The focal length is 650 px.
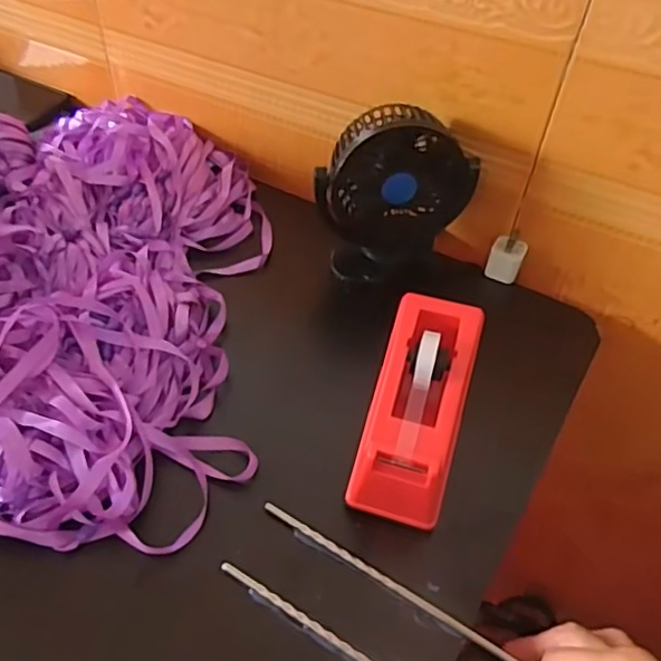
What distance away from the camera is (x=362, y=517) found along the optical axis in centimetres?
44.8

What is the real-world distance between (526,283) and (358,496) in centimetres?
27.3

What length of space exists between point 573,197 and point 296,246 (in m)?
0.239

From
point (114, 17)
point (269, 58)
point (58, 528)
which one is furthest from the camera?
point (114, 17)

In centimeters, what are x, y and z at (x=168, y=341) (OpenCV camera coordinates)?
(-12.5, 0.8, 48.9)

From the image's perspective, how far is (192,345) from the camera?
1.647 ft

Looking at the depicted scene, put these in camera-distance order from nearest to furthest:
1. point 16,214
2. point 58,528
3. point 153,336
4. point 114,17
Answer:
point 58,528 < point 153,336 < point 16,214 < point 114,17

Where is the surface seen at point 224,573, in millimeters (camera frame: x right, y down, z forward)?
(-68, 155, 409)

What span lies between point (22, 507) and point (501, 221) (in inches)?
17.31

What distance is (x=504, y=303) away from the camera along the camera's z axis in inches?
23.55

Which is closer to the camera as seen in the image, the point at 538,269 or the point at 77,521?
the point at 77,521

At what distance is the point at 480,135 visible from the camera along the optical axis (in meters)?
0.544

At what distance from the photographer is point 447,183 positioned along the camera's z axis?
0.553 meters

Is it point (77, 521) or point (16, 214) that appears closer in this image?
point (77, 521)

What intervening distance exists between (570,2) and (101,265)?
15.24 inches

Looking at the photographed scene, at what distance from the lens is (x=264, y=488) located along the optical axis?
1.474 feet

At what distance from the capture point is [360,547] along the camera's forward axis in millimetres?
424

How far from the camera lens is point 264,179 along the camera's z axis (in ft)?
2.205

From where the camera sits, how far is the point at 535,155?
20.95 inches

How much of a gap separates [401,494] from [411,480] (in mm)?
20

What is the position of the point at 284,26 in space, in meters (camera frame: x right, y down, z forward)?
(-0.041, -0.259, 0.561)

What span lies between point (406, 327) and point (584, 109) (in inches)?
7.97

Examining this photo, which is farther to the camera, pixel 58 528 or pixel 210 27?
pixel 210 27
